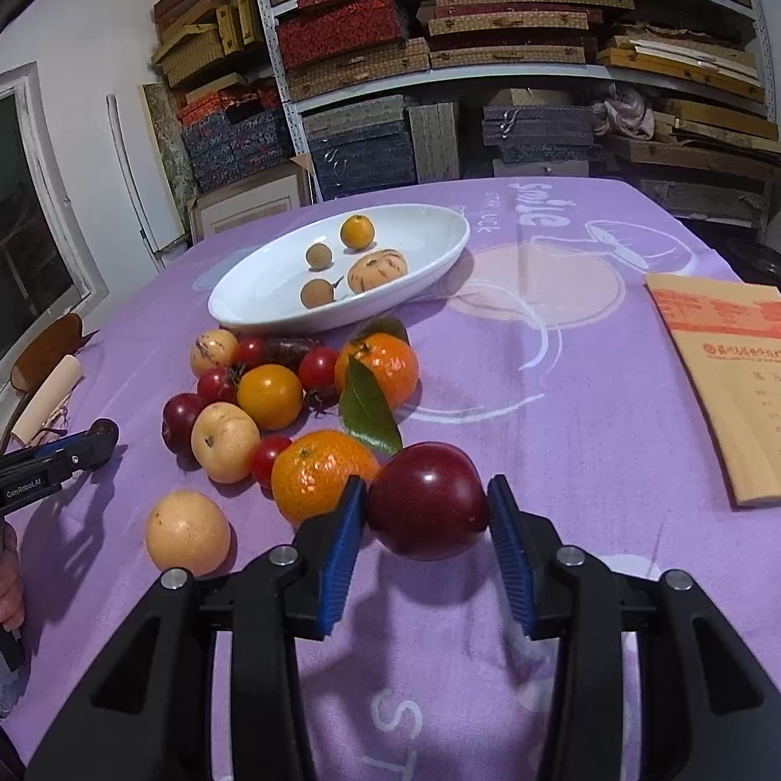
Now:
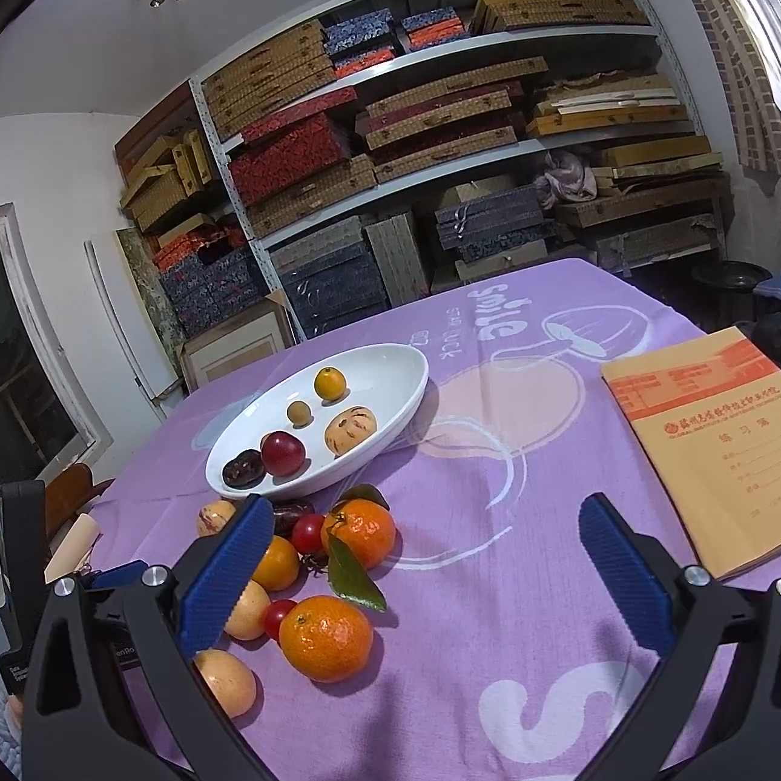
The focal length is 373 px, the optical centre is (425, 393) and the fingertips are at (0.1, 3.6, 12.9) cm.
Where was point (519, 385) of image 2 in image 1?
[559, 269]
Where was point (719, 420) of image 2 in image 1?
[754, 359]
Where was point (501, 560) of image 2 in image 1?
[532, 422]
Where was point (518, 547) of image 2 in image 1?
[550, 414]
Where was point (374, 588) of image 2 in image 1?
[392, 429]
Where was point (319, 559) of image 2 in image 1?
[325, 398]
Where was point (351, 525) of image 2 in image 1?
[374, 357]
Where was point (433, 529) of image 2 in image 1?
[458, 382]
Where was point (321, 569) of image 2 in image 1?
[326, 409]
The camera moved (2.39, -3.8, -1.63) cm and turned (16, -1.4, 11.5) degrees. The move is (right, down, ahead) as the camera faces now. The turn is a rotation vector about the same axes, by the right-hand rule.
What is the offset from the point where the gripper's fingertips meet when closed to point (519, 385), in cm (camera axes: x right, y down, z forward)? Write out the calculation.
In image 1: (559, 269)
Lens distortion: too large to triangulate
Depth by eye ~ 34.0 cm
Right of the camera ~ 8.8 cm
Down from the camera ~ -0.7 cm
From the fingertips = (right, down, depth) - fingertips = (8.8, -0.7, 34.0) - (0.1, 3.6, 12.9) = (8.7, -4.3, 21.1) cm
Is that point where the fingertips would close? no
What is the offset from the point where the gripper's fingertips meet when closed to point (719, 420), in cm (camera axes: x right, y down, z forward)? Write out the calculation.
In image 1: (754, 359)
Lens distortion: too large to triangulate
Depth by eye ~ 19.7 cm
Right of the camera ~ 20.3 cm
Down from the camera ~ 1.8 cm
From the fingertips = (right, down, depth) - fingertips = (20.3, 1.8, 19.7) - (0.1, 3.6, 12.9) = (20.2, -1.8, 6.8) cm
Is that point where the fingertips would close? no
